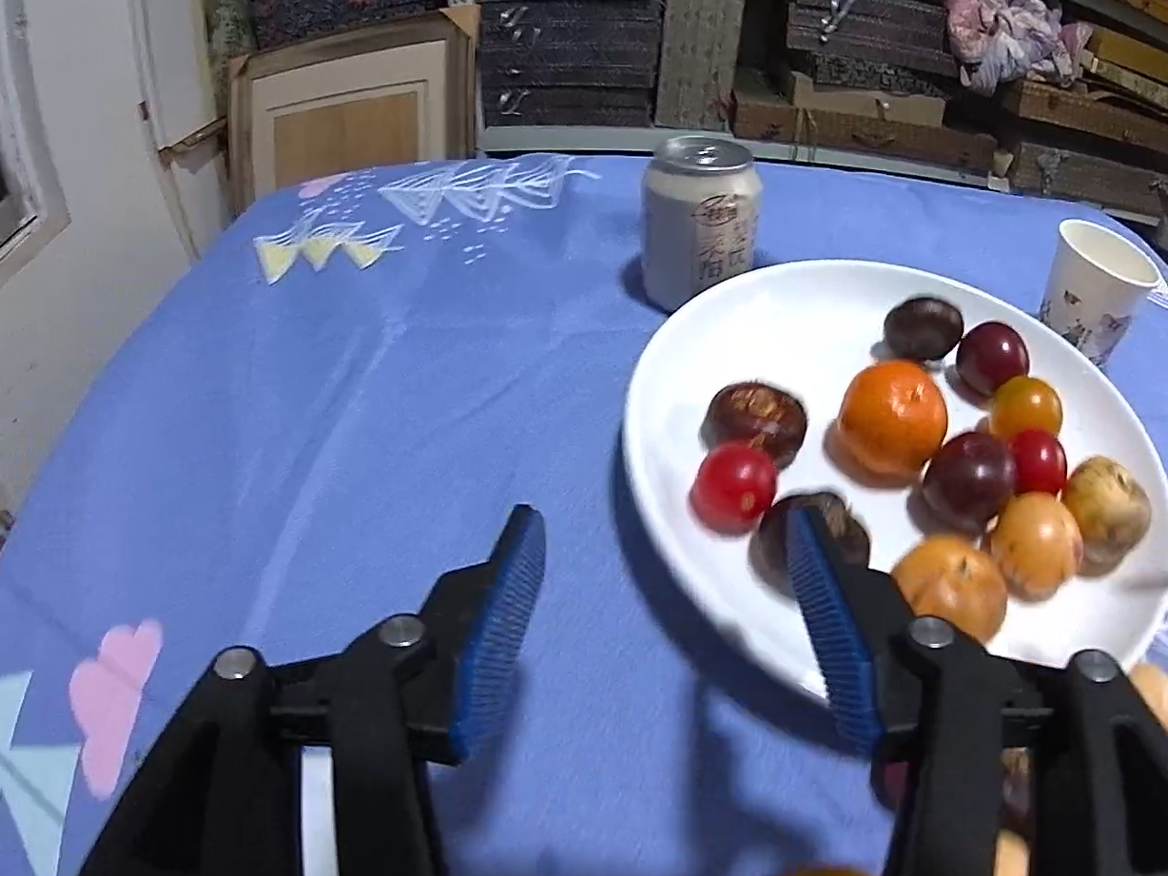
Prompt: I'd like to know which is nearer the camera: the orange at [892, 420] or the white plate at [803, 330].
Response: orange

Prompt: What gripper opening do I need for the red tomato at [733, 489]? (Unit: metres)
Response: 0.028

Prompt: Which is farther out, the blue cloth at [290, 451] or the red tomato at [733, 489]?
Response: blue cloth

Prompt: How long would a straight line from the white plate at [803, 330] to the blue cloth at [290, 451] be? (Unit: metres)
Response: 0.266

